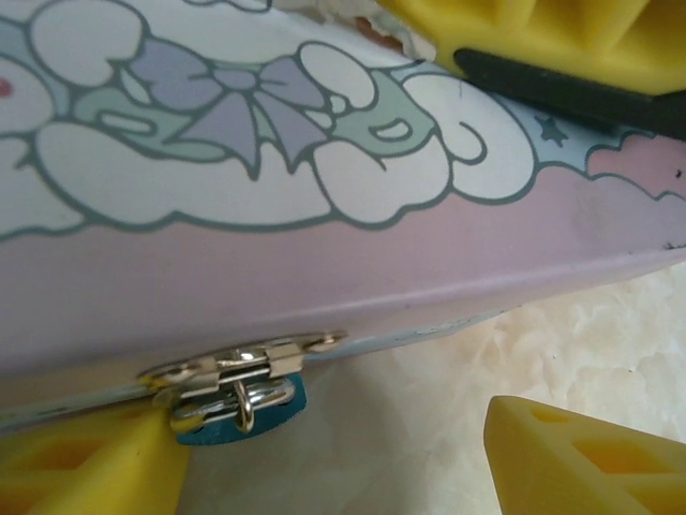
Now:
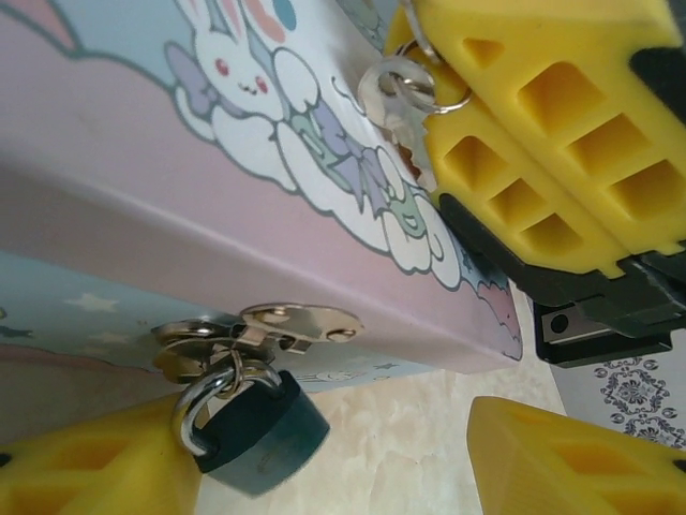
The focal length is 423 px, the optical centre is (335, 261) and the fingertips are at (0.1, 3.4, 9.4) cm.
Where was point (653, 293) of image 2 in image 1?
out of view
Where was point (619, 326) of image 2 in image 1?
out of view
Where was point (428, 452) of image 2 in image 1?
[647, 352]
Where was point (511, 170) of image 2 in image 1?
out of view
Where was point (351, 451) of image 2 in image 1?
[522, 384]
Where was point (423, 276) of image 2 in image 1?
[431, 210]
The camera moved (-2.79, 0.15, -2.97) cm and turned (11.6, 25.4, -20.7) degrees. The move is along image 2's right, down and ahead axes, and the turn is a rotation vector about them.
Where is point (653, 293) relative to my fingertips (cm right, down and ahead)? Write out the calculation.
Same point in image 1: out of view, so can't triangulate
Depth by eye ≈ 8.4 cm
Right of the camera = (x - centre x) · depth / focal length = (653 - 335) · 8.4 / 423 = 6.3 cm
Down from the camera = (y - centre y) · depth / focal length = (293 - 261) · 8.4 / 423 = 0.6 cm
From the fingertips = (right, down, depth) - fingertips = (6.3, 0.6, 8.4) - (0.1, 3.4, 9.4) = (6.2, -2.8, -1.0) cm
Would closing now pinch that exact spot? no
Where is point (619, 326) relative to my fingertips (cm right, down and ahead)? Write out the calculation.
Same point in image 1: out of view, so can't triangulate
Depth by eye ≈ 9.6 cm
Right of the camera = (x - centre x) · depth / focal length = (619 - 335) · 9.6 / 423 = 6.4 cm
Down from the camera = (y - centre y) · depth / focal length = (326 - 261) · 9.6 / 423 = 1.5 cm
From the fingertips = (right, down, depth) - fingertips = (6.4, 1.5, 9.6) - (0.1, 3.4, 9.4) = (6.3, -1.9, 0.2) cm
Would closing now pinch that exact spot? no
